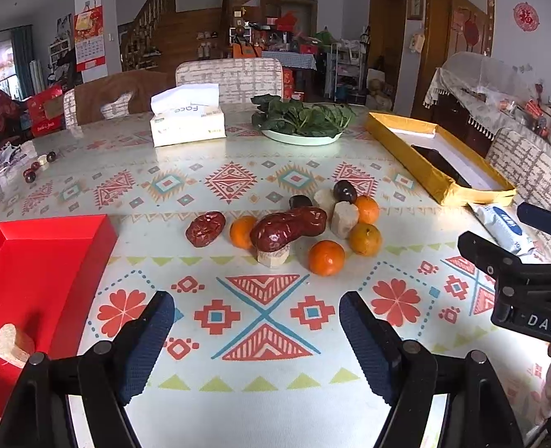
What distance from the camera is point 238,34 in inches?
84.90

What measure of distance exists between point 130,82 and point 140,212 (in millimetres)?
776

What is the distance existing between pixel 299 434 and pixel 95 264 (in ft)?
0.75

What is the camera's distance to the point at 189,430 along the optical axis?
0.12 metres

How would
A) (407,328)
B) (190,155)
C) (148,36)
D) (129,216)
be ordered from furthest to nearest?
1. (148,36)
2. (190,155)
3. (129,216)
4. (407,328)

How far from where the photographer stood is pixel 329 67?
340.7 cm

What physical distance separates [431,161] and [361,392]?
0.44 metres

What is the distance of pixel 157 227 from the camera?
0.27 metres

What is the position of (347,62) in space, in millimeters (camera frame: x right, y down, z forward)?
(1156, -2473, 3261)

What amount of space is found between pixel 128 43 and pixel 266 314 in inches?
142.91

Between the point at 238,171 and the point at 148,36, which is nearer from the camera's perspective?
the point at 238,171

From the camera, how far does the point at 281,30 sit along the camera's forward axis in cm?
244.3

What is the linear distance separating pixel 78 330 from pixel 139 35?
4.04 metres

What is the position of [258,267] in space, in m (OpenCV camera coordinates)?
(-0.016, 0.041, 0.235)

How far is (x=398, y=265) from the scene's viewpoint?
0.24 metres

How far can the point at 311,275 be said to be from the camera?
0.23 meters

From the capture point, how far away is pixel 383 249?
0.857 feet

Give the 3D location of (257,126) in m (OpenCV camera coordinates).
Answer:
(-0.034, -0.190, 0.474)

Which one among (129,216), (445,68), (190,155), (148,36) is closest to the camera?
(129,216)

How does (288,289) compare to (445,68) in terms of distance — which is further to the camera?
(445,68)

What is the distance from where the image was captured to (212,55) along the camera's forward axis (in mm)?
2772

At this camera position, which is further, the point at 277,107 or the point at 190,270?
the point at 277,107

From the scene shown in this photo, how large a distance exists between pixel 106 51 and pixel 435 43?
337.4 centimetres
